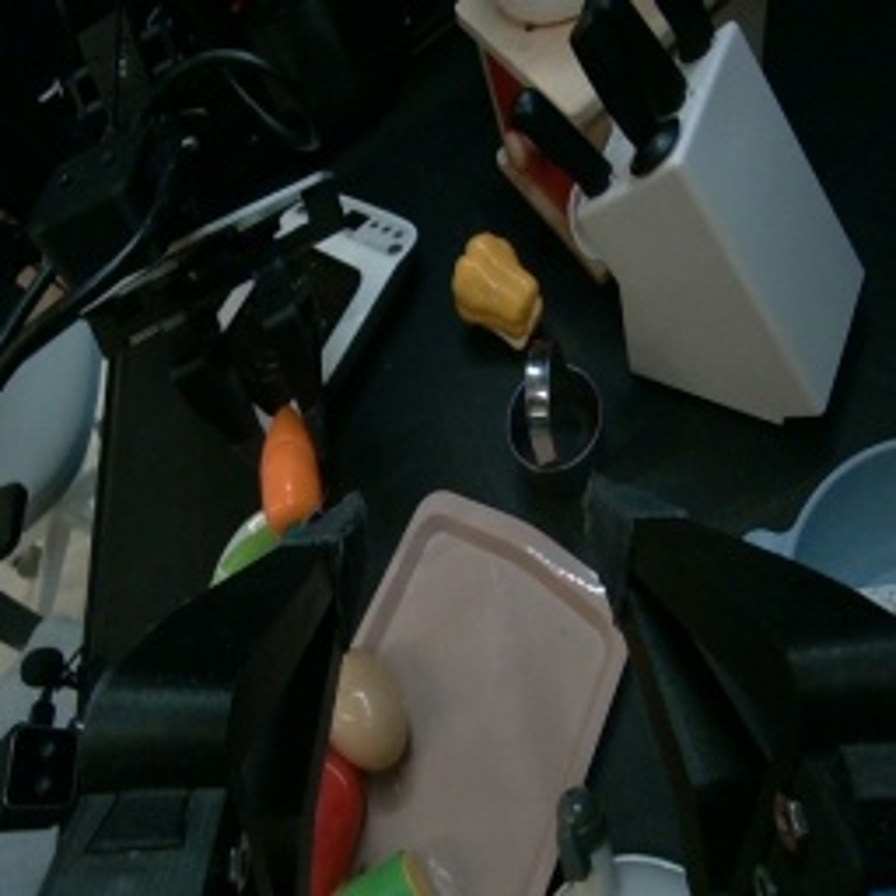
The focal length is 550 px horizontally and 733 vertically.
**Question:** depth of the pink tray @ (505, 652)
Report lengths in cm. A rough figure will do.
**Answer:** about 32 centimetres

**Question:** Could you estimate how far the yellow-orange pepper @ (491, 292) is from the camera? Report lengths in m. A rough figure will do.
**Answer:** about 0.38 metres

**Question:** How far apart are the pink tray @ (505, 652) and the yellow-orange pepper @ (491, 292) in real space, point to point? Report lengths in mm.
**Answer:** about 178 millimetres

